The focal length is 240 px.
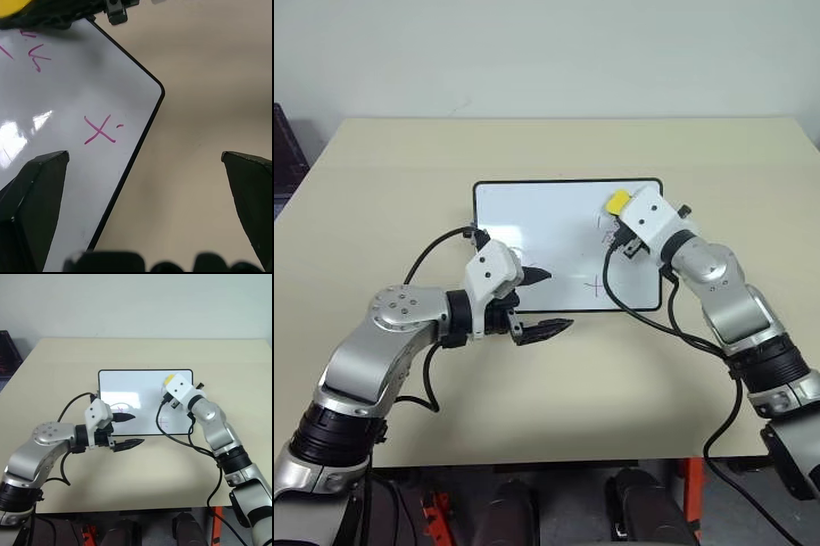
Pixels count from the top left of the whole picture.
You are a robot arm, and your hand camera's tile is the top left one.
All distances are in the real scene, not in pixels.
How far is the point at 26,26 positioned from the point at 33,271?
18.6 centimetres

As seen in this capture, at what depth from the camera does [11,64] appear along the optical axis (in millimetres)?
176

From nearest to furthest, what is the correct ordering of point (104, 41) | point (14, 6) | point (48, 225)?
point (48, 225)
point (14, 6)
point (104, 41)

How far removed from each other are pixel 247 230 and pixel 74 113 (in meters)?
0.148

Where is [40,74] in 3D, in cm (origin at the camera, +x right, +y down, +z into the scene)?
(-7.7, -4.9, 18.5)

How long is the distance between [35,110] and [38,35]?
0.071m

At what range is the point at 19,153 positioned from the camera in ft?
0.507

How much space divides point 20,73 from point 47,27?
55 mm

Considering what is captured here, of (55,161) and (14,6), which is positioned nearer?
(55,161)

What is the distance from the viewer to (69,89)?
0.195 m

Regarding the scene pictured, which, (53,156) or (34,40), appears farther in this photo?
(34,40)

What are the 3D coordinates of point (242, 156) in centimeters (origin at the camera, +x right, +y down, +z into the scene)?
(4.1, 0.8, 9.2)

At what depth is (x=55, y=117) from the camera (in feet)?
0.591

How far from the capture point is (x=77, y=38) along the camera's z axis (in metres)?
0.216

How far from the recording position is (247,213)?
0.085 metres

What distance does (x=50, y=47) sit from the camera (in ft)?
0.651

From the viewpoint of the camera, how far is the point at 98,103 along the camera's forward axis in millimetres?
206
